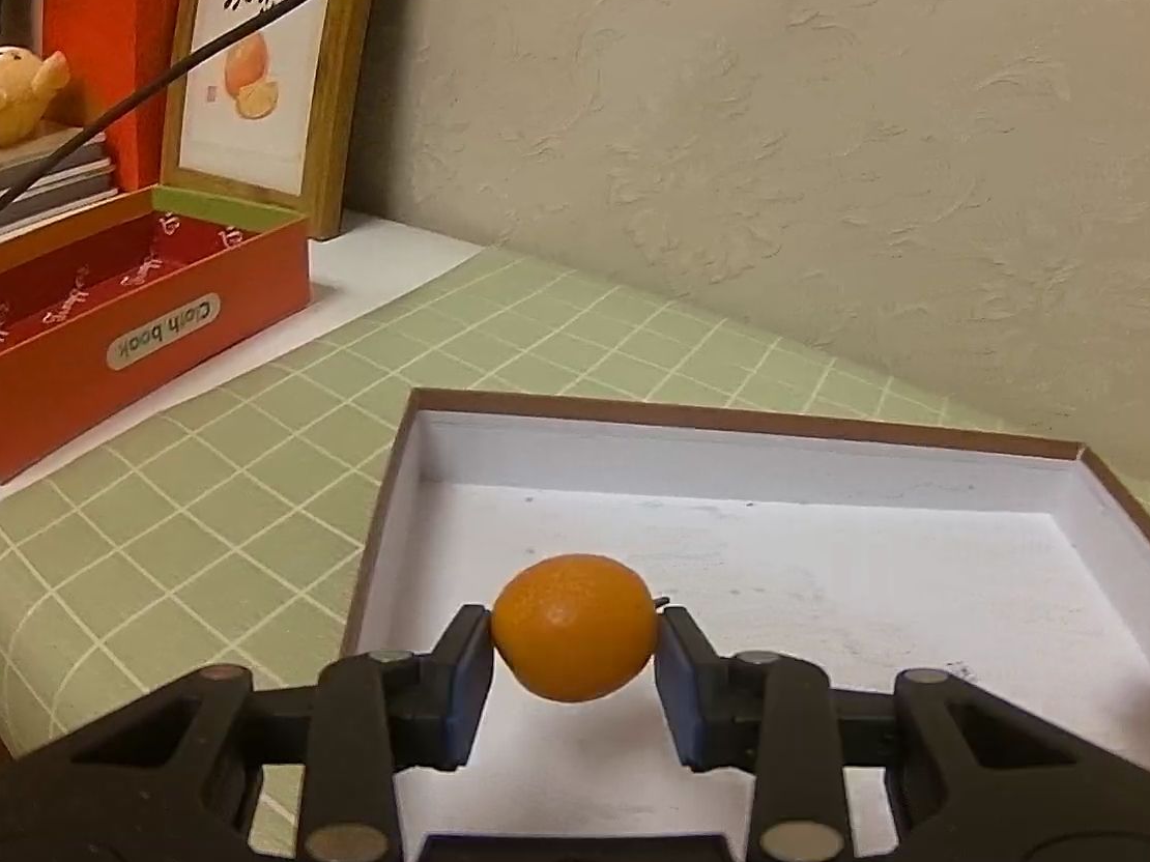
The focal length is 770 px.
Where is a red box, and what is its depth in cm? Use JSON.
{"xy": [17, 348], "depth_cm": 27.5}
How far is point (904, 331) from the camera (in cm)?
46.8
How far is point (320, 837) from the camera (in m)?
0.060
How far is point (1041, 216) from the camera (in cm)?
39.3
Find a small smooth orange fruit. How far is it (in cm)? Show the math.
Location: (575, 628)
Opposite edges: (507, 661), (648, 590)
Size in the image = √((648 − 507)² + (661 − 590)²) = 158 px
Physical size ≈ 3.0 cm
Distance from the camera = focal length × physical size / size in the image = 770 × 3.0 / 158 = 14.6 cm
